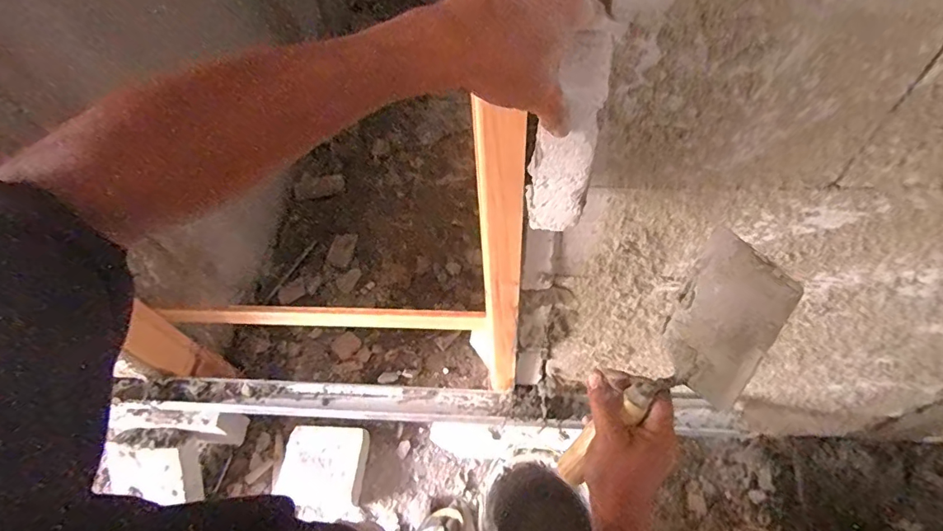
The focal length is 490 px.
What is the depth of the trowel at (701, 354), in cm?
42.3
